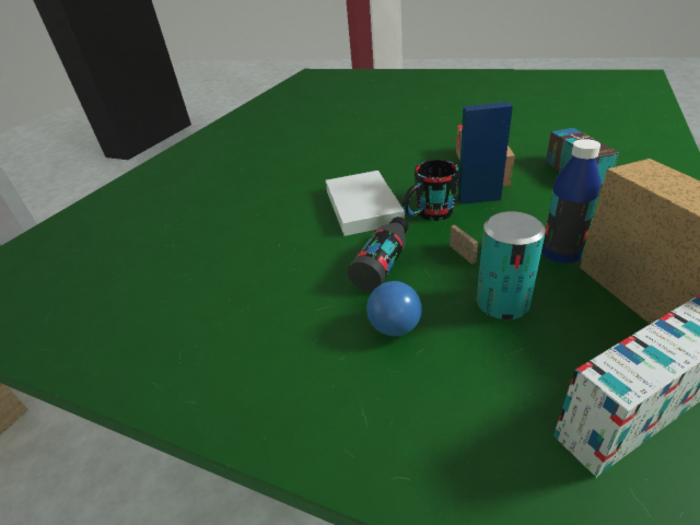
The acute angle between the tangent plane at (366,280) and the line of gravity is 0°.
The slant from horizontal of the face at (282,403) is 0°.
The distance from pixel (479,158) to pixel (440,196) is 0.097 meters.
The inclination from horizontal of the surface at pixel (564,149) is 90°.
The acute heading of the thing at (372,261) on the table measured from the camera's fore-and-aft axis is 30°.
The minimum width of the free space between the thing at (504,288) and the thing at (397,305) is 0.079 meters.
